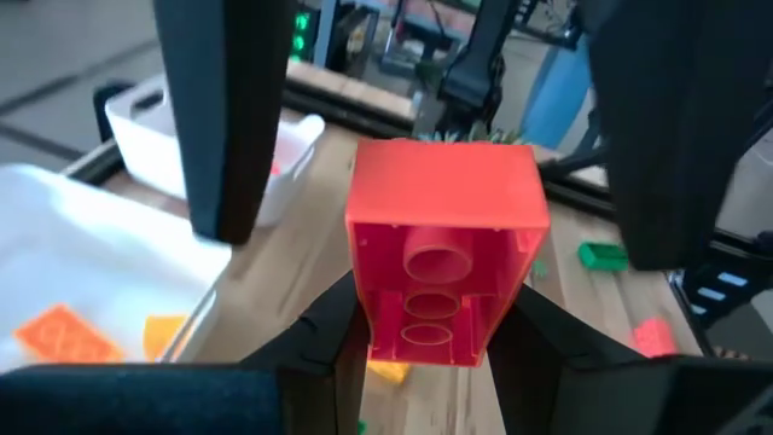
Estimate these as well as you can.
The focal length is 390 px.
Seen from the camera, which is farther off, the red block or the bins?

The bins

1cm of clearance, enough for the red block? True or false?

False

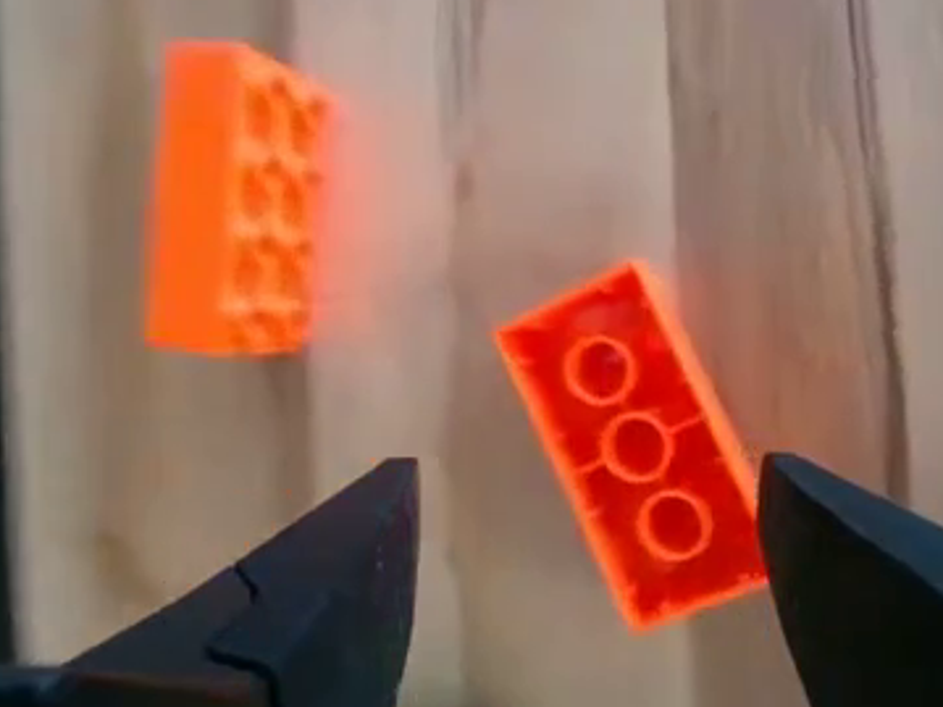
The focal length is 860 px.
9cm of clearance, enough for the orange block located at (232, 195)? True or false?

True

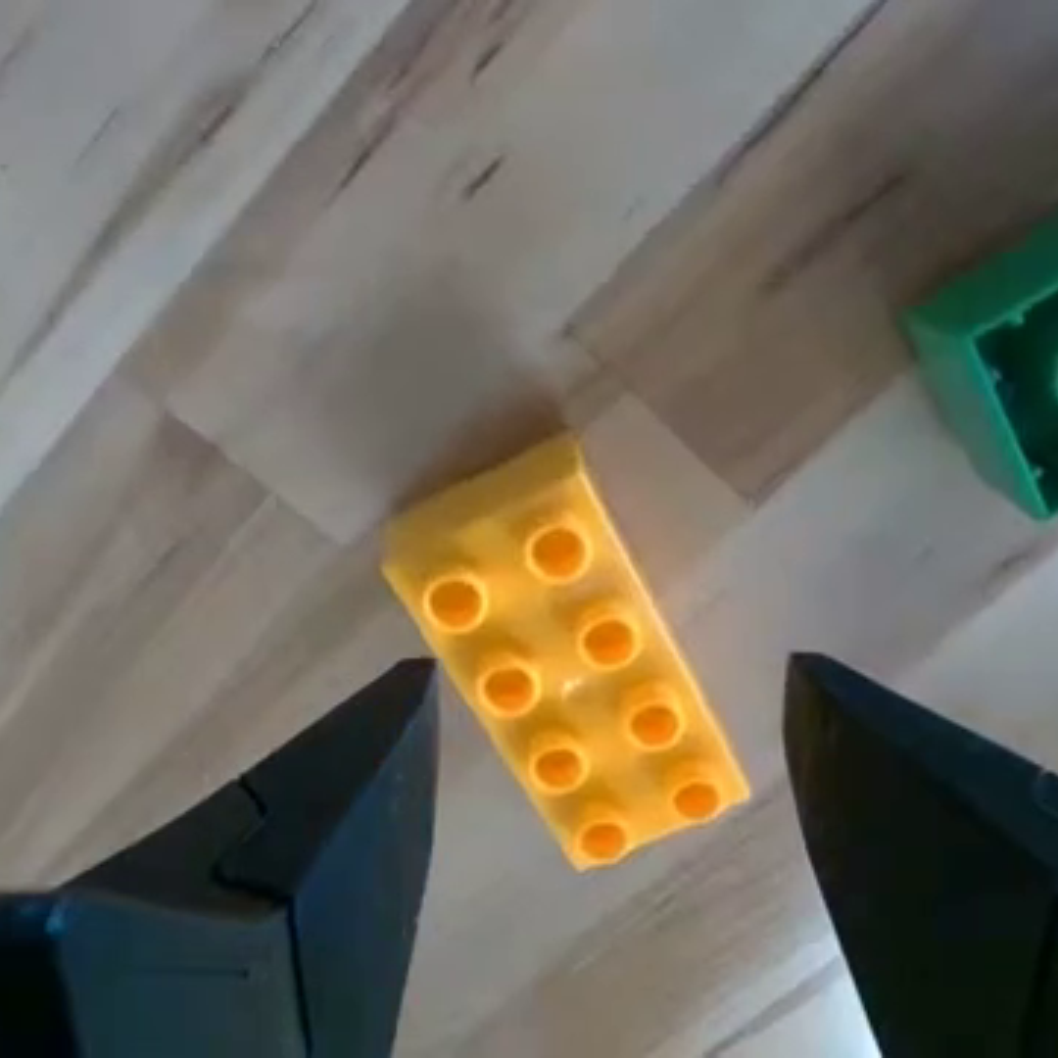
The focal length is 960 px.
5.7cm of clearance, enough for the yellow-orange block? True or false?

True

